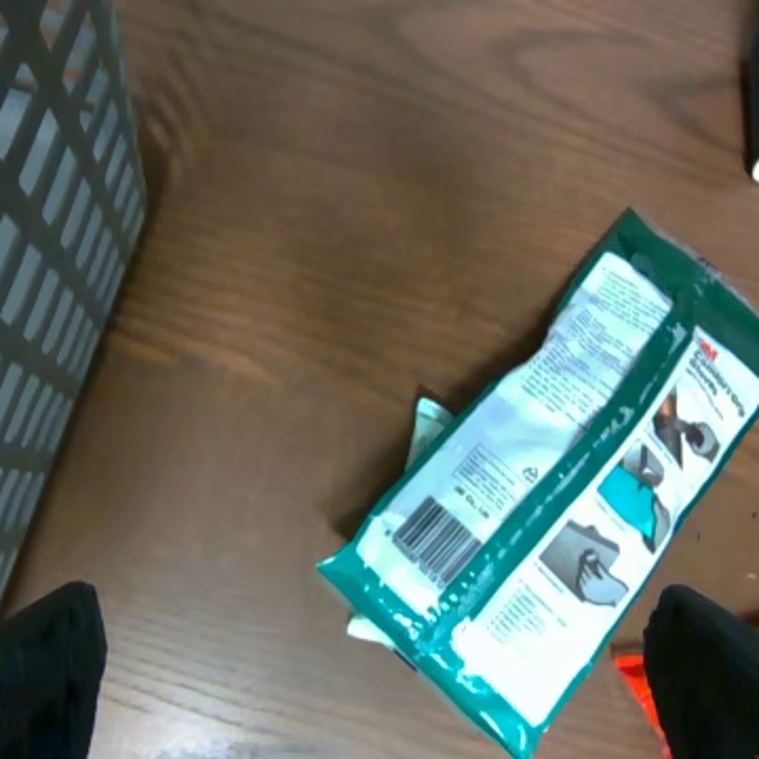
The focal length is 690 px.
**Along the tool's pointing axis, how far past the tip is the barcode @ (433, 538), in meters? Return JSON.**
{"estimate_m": 0.199}

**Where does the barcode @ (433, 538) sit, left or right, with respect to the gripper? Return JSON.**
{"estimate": "right"}

